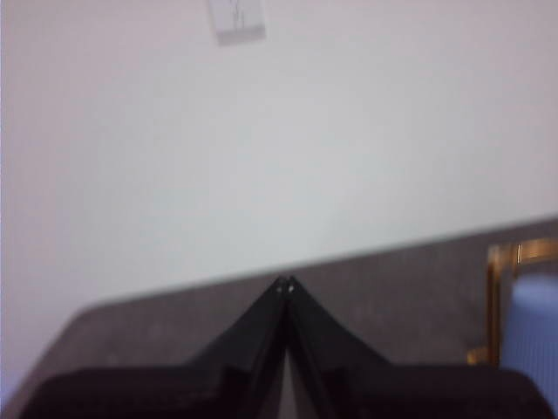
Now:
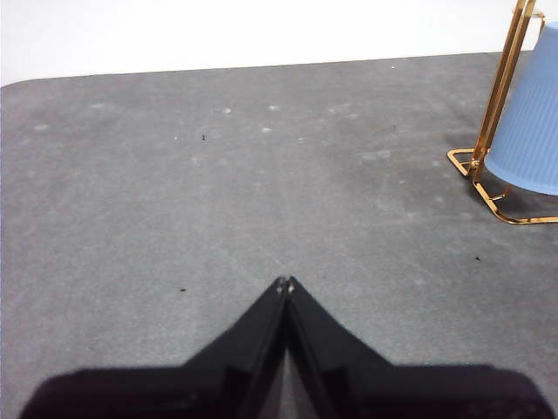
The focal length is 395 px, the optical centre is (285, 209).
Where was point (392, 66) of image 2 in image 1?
[405, 259]
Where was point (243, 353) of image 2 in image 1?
on the gripper
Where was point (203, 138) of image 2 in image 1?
hidden
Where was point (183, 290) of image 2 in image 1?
out of view
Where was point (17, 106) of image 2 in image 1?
[92, 330]
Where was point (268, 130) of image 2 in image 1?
hidden
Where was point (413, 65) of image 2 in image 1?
[422, 254]
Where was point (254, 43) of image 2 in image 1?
[283, 248]
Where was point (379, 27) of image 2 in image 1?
[387, 224]
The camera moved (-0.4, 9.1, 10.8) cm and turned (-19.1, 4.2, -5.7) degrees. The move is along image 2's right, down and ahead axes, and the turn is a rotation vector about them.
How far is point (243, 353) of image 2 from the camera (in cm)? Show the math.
In image 1: it moves with the camera, so can't triangulate
Depth ≈ 8.2 cm
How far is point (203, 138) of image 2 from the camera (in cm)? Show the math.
In image 1: hidden, so can't triangulate
Depth ≈ 47.0 cm
